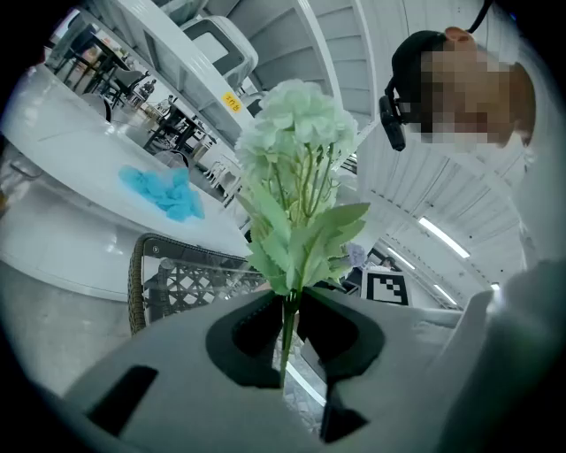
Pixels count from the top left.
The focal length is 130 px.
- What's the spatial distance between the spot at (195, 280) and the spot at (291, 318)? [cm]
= 25.4
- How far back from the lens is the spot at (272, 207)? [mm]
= 90
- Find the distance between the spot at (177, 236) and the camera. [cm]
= 33.6
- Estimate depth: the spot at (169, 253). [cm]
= 23.7
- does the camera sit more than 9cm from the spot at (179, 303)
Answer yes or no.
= yes
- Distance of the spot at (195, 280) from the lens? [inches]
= 9.8
